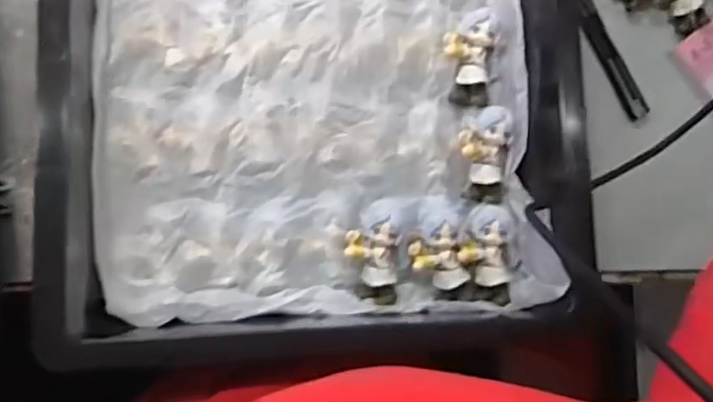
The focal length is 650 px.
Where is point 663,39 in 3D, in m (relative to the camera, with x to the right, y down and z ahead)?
(0.223, -0.117, 0.479)

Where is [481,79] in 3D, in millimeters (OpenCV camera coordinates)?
(79, -77, 415)

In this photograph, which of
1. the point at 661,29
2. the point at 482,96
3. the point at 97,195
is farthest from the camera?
the point at 661,29

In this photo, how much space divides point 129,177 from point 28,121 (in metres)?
0.090

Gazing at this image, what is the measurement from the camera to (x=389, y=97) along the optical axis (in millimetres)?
424

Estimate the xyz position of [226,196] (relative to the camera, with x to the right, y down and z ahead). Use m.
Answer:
(-0.081, -0.002, 0.404)

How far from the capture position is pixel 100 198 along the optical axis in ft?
1.249

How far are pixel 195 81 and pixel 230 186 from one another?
0.227ft

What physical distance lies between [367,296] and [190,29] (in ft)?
0.660

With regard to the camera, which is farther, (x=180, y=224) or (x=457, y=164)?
(x=457, y=164)

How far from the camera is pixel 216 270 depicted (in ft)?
1.295

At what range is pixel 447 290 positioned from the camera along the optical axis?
408 mm

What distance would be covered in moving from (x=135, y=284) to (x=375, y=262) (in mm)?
139

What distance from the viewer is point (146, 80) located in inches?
15.59

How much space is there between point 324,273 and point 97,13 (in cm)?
20.7

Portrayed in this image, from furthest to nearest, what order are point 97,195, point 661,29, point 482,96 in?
1. point 661,29
2. point 482,96
3. point 97,195

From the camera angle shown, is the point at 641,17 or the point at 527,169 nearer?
the point at 527,169

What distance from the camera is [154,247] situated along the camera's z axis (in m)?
0.384

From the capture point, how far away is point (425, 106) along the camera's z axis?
426mm

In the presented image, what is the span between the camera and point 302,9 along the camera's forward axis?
1.352ft

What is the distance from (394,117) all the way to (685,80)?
22.0 centimetres

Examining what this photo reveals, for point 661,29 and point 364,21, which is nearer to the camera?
point 364,21

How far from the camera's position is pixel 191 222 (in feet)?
1.280
